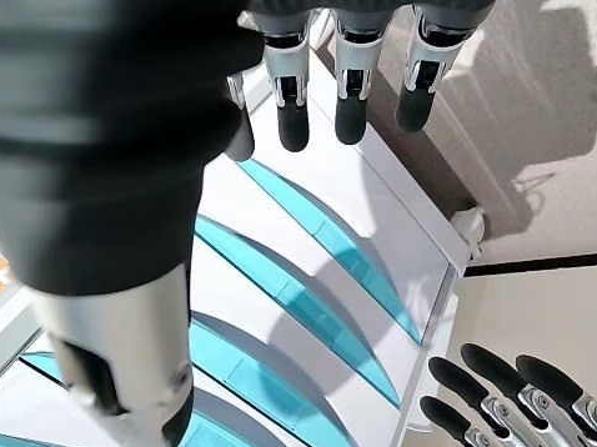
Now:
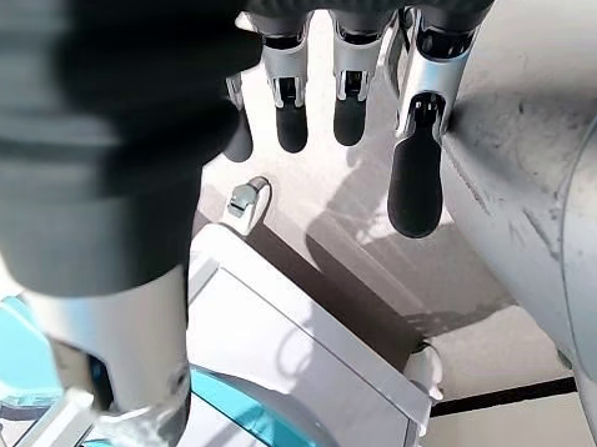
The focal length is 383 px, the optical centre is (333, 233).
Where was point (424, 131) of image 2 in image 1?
moved
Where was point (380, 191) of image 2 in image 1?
hidden
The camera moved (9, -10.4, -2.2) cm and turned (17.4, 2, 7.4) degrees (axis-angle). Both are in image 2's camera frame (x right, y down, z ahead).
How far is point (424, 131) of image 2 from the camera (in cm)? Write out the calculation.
In image 1: it moved, so can't triangulate
Depth ~ 11.6 cm
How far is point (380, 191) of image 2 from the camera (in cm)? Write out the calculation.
In image 1: hidden, so can't triangulate
Depth ~ 79.4 cm
